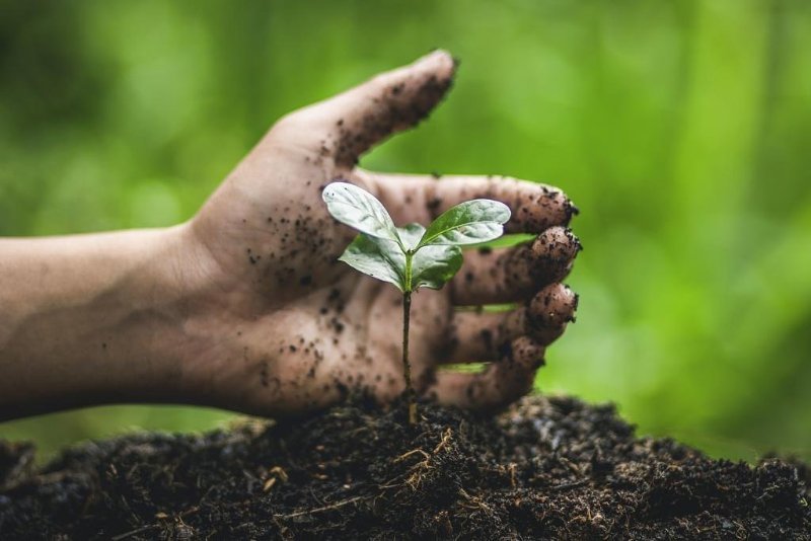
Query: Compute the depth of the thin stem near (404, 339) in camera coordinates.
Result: 43.7 centimeters.
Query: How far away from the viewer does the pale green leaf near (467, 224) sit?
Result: 43.4 centimeters.
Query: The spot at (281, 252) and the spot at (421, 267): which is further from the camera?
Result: The spot at (281, 252).
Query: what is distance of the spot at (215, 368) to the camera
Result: 51.8 centimeters.
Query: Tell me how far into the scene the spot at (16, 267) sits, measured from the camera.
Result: 51.5 centimeters.
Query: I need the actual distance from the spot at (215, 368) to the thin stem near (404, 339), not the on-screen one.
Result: 12.4 centimeters.
